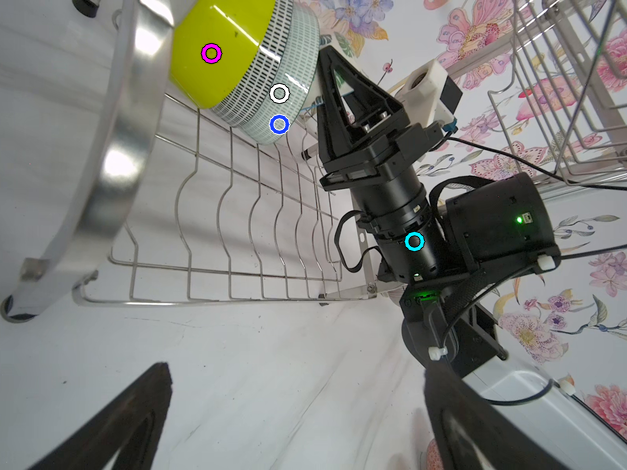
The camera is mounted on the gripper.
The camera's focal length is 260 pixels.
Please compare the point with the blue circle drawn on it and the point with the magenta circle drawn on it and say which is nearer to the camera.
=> The point with the magenta circle drawn on it
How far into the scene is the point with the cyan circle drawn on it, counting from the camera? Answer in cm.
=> Roughly 23.6 centimetres
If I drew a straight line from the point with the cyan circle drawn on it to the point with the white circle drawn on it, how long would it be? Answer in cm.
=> Roughly 15.9 centimetres
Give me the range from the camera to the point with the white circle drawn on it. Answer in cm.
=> Roughly 19.7 centimetres
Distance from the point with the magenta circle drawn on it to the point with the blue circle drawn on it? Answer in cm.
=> Roughly 7.1 centimetres
